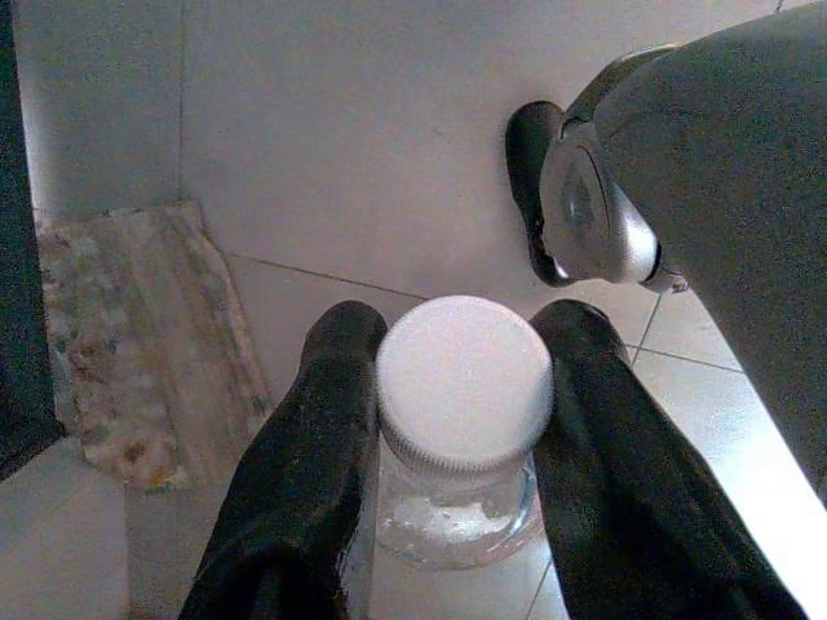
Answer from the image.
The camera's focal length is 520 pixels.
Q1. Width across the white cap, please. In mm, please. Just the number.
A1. 26

